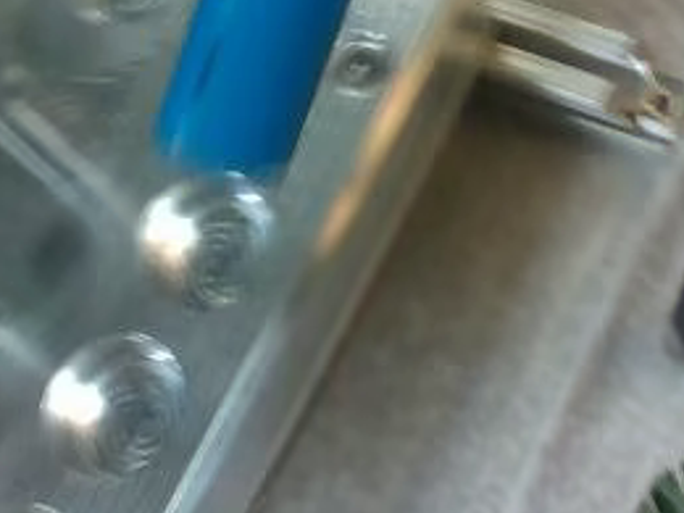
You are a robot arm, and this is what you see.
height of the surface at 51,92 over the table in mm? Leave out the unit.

55

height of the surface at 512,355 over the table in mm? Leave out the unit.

0

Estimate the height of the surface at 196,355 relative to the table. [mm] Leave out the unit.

53

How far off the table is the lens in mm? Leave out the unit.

427

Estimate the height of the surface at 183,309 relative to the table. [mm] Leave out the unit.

53

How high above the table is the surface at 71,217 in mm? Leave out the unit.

54

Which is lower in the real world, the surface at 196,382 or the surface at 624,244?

surface at 624,244

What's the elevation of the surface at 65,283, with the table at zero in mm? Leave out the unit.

54

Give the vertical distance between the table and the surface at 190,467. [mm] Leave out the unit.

52

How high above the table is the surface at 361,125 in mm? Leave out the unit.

54

